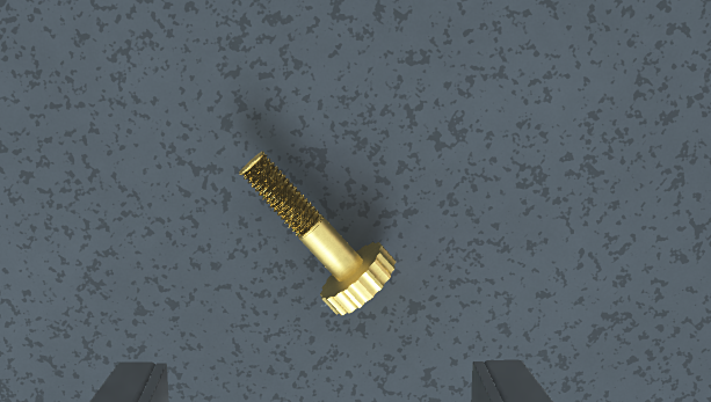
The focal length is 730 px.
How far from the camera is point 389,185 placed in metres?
0.225

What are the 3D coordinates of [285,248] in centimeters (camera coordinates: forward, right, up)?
(22.9, -2.2, -1.5)

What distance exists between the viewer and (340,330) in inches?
9.32

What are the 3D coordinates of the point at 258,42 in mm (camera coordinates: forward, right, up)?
(212, -29, 46)

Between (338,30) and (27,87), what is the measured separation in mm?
94

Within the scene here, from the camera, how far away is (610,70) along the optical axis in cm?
21.9

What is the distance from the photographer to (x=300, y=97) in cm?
21.7

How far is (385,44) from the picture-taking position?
21.4cm

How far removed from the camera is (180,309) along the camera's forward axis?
0.232 metres

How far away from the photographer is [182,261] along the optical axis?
228 mm

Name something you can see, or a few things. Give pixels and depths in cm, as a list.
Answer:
- bolt (323, 240): 21.1 cm

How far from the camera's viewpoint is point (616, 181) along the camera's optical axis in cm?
22.8
